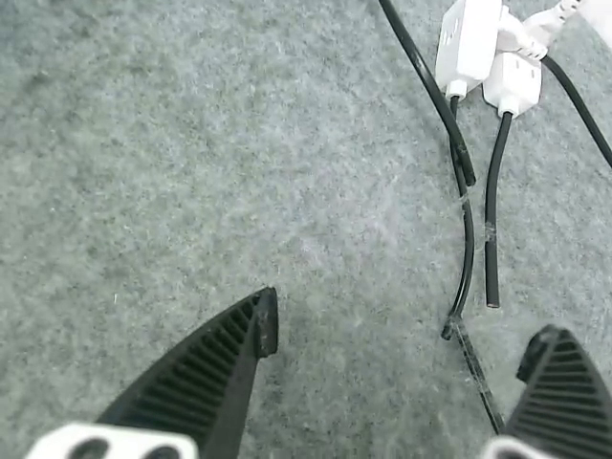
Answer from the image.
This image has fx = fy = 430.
Quick one: the spot at <464, 322> nearer the lens than the spot at <49, 155>? Answer in JSON.
Answer:
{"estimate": false}
Quick one: the spot at <199, 97> nearer the lens than the spot at <597, 185>? Answer in JSON.
Answer:
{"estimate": true}
Quick one: the spot at <240, 98> nearer the lens than the spot at <108, 360>? Answer in JSON.
Answer:
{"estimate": false}
The spot at <267, 405> is how far from the camera (centimeters)? Answer in JSON.
Answer:
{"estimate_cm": 15}
